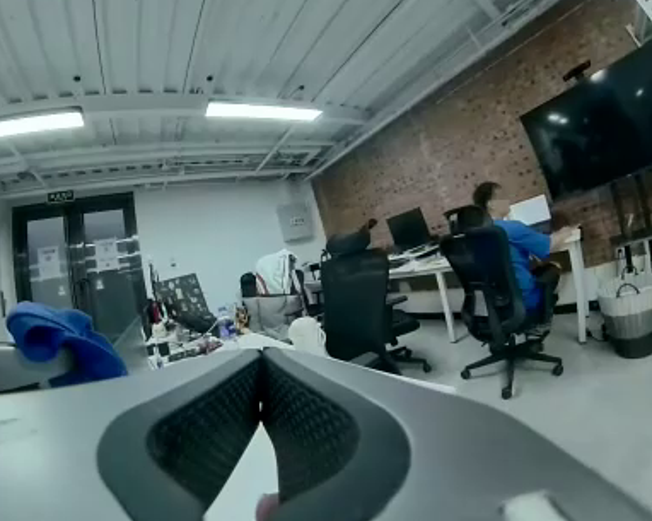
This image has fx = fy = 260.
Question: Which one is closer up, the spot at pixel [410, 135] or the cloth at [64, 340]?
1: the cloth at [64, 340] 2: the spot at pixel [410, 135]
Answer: 1

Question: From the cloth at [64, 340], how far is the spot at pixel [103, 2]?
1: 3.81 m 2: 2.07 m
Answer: 2

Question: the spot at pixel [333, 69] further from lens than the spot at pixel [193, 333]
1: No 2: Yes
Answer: 2

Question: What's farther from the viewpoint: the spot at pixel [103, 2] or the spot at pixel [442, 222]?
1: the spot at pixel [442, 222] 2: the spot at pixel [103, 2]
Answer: 1

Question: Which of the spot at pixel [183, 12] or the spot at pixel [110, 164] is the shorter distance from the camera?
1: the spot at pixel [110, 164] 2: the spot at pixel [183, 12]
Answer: 2

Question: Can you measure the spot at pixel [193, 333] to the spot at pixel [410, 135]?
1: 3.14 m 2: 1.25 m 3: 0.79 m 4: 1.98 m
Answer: 1

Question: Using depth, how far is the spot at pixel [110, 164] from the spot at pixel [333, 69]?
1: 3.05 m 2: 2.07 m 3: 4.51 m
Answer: 1

